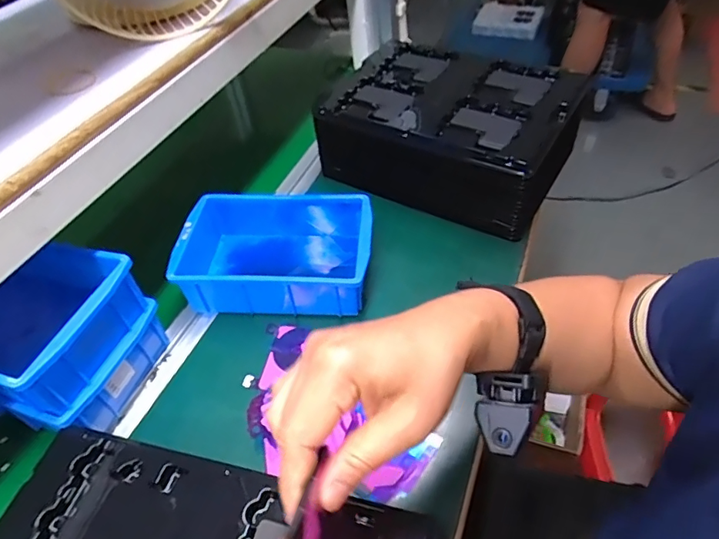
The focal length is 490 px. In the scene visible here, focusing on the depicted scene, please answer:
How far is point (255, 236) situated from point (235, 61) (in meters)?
0.197

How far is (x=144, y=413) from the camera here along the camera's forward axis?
0.451m

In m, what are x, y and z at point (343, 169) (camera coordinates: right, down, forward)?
(-0.021, -0.134, 0.659)

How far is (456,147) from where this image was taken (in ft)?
1.774

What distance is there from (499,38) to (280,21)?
6.391ft

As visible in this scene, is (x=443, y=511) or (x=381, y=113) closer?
(x=443, y=511)

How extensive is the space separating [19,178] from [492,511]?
20.30 inches

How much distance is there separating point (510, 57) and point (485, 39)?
0.143 metres

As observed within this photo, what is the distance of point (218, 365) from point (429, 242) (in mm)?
281

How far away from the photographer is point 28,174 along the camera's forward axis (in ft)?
1.137

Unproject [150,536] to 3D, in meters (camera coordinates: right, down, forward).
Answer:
(-0.140, 0.179, 0.329)

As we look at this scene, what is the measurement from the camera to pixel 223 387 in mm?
471

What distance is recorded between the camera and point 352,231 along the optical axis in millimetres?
569

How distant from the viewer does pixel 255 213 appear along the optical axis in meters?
0.582

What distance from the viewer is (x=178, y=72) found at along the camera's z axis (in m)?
0.461

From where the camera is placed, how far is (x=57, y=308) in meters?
0.468

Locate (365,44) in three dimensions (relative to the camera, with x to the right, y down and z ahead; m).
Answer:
(0.010, -0.389, 0.846)

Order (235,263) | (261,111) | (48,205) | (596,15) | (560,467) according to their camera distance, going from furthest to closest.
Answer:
1. (596,15)
2. (261,111)
3. (560,467)
4. (235,263)
5. (48,205)

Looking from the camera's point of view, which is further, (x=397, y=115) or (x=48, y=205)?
(x=397, y=115)

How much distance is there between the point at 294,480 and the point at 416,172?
412mm

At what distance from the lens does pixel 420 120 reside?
1.915 ft

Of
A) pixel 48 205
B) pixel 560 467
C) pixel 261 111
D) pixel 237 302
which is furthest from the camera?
pixel 261 111

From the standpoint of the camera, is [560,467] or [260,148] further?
[260,148]
